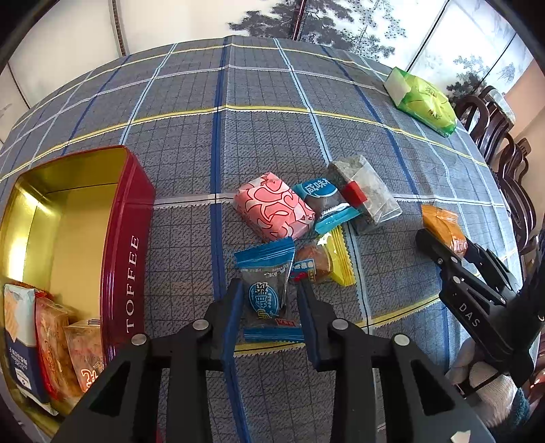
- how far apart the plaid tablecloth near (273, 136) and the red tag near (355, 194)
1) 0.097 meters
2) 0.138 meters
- 1) 0.097 meters
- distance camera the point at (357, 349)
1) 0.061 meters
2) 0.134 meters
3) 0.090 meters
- 1) 0.061 meters
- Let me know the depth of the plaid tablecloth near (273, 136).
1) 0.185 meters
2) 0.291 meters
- 1) 0.185 meters
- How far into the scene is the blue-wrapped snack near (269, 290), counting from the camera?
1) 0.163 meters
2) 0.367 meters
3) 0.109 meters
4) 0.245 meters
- 3) 0.109 meters
